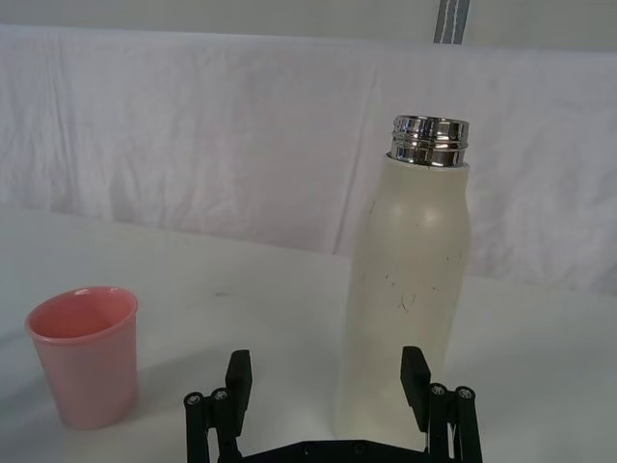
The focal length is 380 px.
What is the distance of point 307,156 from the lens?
59.9 centimetres

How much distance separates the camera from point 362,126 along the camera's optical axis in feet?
1.85

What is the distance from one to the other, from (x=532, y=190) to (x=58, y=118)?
80.0 centimetres

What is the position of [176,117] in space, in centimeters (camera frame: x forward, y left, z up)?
(62.6, 22.4, 20.0)

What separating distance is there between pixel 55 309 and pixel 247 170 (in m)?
0.40

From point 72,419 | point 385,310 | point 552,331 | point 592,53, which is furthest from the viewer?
point 592,53

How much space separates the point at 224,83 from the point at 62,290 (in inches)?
14.66

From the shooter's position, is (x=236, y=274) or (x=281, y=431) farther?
(x=236, y=274)

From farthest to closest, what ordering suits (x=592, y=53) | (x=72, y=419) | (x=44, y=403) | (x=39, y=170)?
(x=39, y=170), (x=592, y=53), (x=44, y=403), (x=72, y=419)

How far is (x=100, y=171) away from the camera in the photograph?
69.2cm

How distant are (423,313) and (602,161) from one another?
485 millimetres

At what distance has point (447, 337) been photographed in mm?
229

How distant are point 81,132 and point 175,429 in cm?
60.5

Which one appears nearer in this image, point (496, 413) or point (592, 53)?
point (496, 413)

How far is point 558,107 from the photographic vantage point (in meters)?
0.51

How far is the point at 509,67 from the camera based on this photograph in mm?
506

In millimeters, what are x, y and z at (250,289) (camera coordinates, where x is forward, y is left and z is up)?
(468, 76, -64)

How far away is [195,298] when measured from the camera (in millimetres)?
441

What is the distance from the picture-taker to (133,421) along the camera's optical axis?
278mm

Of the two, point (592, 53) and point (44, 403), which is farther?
point (592, 53)

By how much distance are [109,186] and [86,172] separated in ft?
0.17

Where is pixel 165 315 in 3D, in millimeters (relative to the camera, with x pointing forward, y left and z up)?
(406, 157, -84)

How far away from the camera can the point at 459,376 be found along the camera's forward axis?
1.138ft
